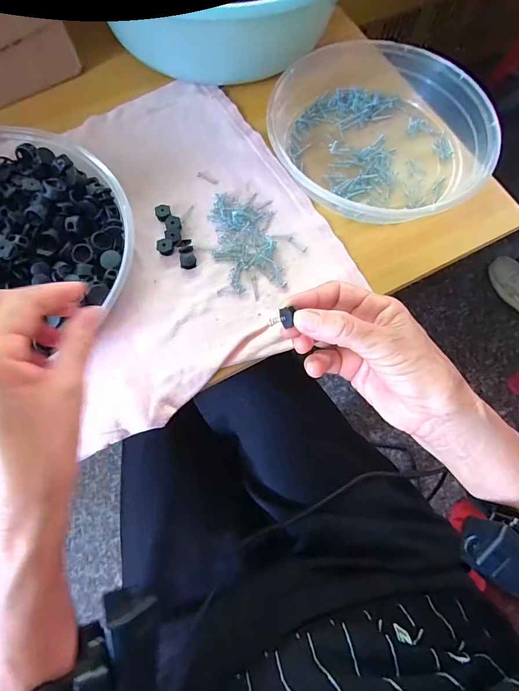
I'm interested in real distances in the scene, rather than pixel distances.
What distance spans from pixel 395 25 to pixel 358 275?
0.958m

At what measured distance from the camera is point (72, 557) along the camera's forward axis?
0.712 m

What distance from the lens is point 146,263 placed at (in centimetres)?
32.9

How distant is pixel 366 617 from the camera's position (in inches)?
11.13

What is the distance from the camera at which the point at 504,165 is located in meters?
0.976

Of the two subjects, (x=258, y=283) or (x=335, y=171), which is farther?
(x=335, y=171)

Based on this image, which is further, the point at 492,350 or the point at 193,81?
the point at 492,350

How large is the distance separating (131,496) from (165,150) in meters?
0.369

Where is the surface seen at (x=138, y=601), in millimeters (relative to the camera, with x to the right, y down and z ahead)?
(-70, 149, 220)

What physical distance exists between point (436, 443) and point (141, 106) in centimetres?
41.1

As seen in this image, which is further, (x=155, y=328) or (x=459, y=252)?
(x=459, y=252)

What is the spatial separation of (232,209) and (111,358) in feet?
0.549

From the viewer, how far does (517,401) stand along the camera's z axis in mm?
830

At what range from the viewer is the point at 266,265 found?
0.328 m

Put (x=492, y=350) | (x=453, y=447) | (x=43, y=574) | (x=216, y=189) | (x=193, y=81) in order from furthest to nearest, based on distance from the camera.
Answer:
(x=492, y=350)
(x=193, y=81)
(x=216, y=189)
(x=453, y=447)
(x=43, y=574)

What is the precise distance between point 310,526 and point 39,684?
0.232m

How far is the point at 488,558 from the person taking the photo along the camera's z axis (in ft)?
0.738

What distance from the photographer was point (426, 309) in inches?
36.04

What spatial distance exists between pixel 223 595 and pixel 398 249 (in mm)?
351

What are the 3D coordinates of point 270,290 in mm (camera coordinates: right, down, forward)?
(9, -47, 323)

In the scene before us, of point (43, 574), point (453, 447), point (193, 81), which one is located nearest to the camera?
point (43, 574)

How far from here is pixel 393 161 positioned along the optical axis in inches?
14.49

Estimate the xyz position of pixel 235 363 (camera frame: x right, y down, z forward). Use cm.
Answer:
(-1.9, 1.4, 29.9)
